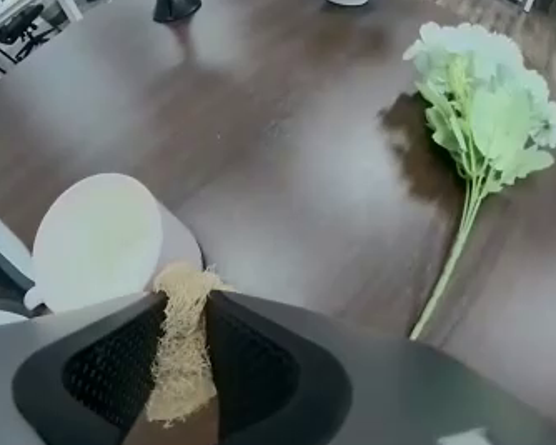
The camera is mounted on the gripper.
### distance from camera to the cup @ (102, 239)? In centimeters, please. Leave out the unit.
10.3

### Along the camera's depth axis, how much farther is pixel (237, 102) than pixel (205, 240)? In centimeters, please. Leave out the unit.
4.8

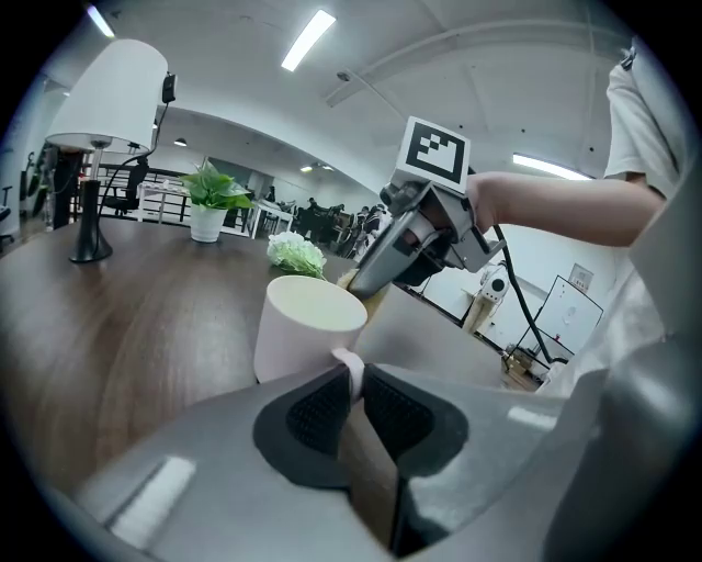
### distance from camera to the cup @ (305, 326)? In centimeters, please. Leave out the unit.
10.6

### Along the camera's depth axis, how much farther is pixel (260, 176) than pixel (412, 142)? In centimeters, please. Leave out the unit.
315.8

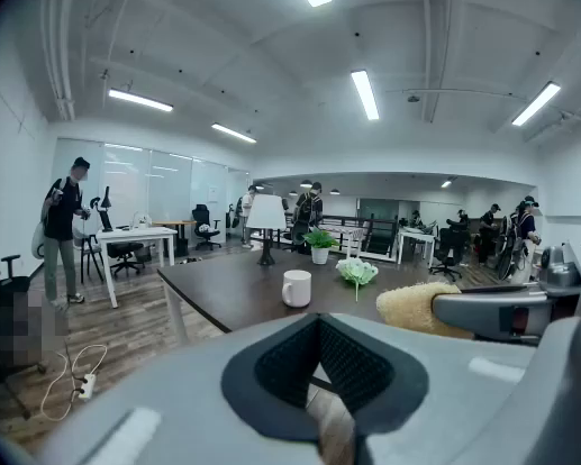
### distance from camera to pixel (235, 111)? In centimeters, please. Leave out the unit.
378.3

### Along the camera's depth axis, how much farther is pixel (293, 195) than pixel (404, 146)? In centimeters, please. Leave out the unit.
260.2

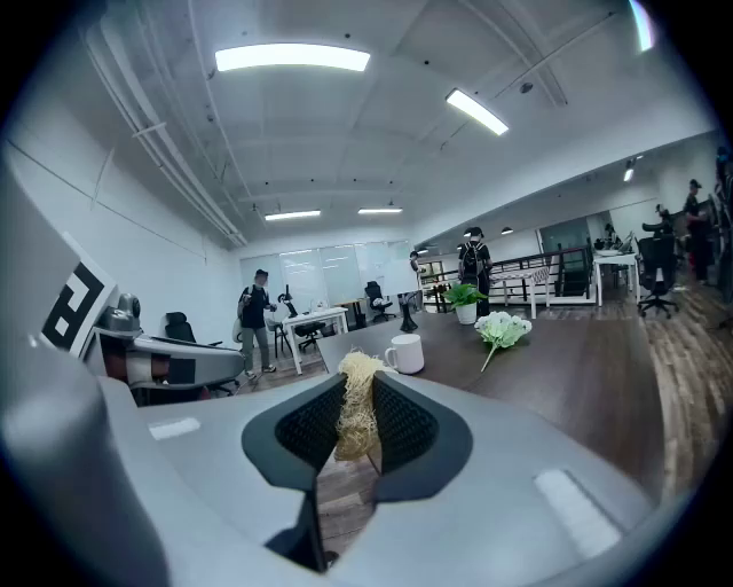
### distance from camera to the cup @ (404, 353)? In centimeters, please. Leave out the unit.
43.4

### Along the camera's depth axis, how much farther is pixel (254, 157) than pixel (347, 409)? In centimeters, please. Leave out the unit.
232.8

